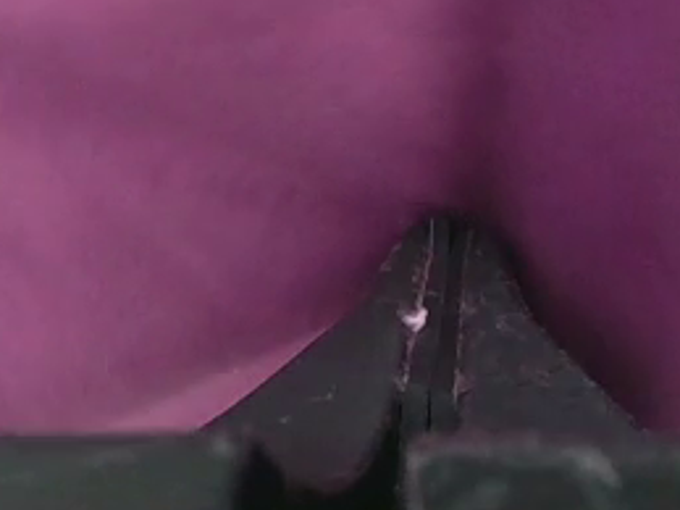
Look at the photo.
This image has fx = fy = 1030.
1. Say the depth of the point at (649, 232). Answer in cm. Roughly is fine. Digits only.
11
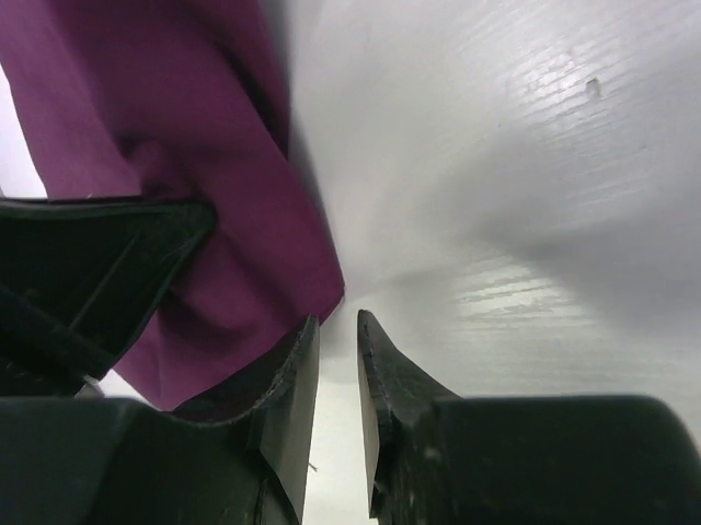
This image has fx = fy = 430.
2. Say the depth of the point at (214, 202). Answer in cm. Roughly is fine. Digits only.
19
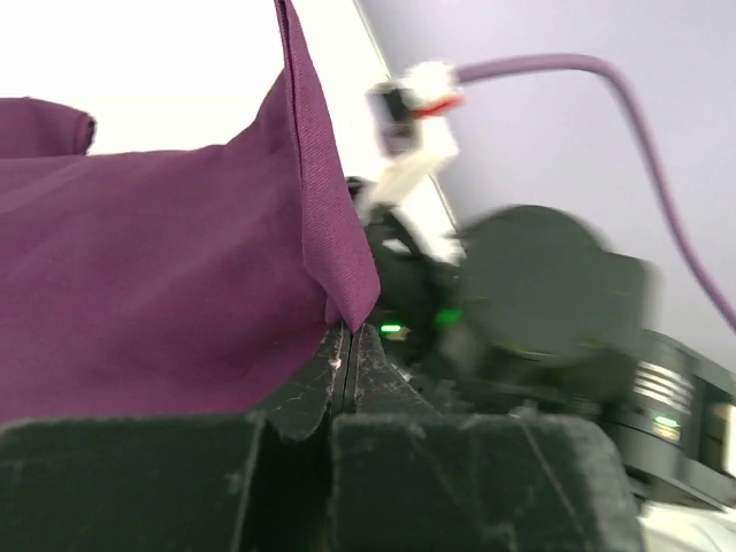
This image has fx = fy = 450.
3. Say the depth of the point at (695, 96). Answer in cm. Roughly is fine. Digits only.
43
